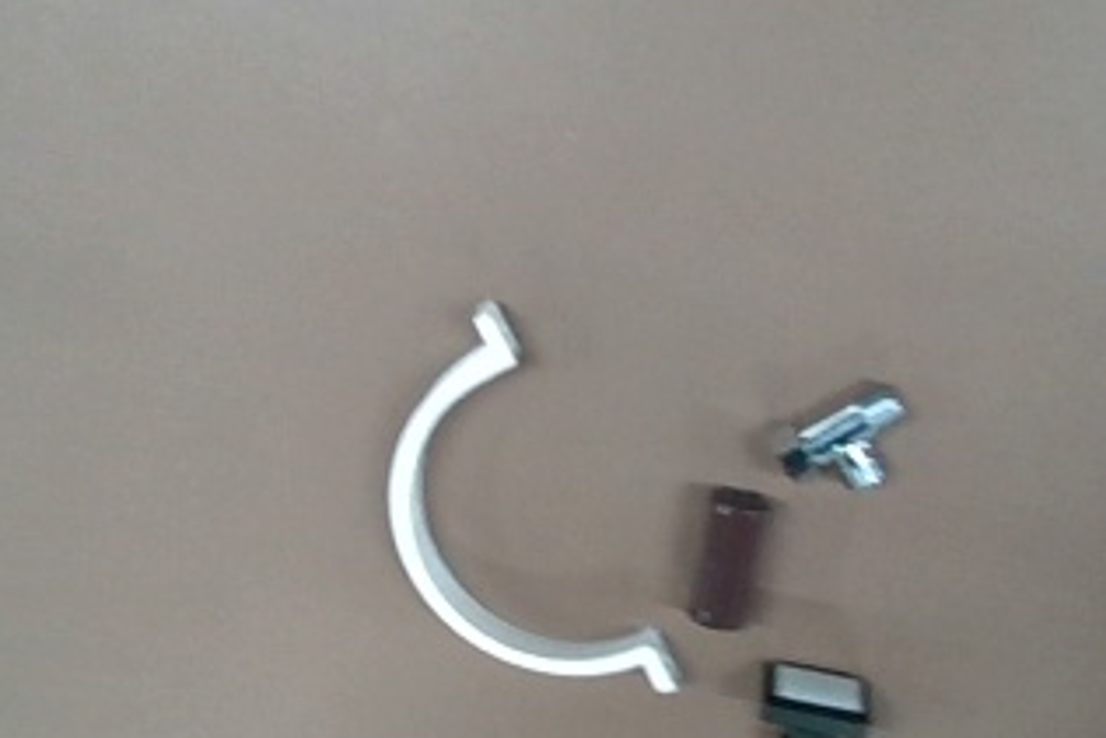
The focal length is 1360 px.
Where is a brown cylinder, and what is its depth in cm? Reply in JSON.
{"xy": [726, 557], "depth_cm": 61.6}
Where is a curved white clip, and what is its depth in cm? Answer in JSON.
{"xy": [411, 508], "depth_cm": 63.1}
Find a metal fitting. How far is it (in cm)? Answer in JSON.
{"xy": [841, 435], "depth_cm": 60.0}
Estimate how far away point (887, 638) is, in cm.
64.2
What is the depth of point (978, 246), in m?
0.59
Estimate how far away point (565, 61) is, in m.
0.59
